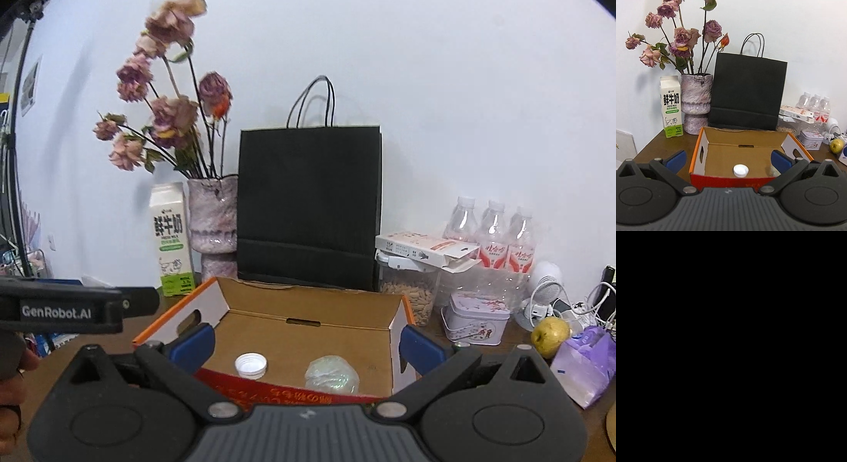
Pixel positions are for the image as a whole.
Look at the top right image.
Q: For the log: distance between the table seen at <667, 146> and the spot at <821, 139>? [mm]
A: approx. 620 millimetres
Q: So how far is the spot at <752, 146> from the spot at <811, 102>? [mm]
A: approx. 358 millimetres
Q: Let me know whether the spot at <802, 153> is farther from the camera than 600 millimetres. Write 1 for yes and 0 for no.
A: 0
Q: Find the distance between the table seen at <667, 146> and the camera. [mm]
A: approx. 428 millimetres
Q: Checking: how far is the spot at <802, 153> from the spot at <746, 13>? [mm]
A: approx. 593 millimetres
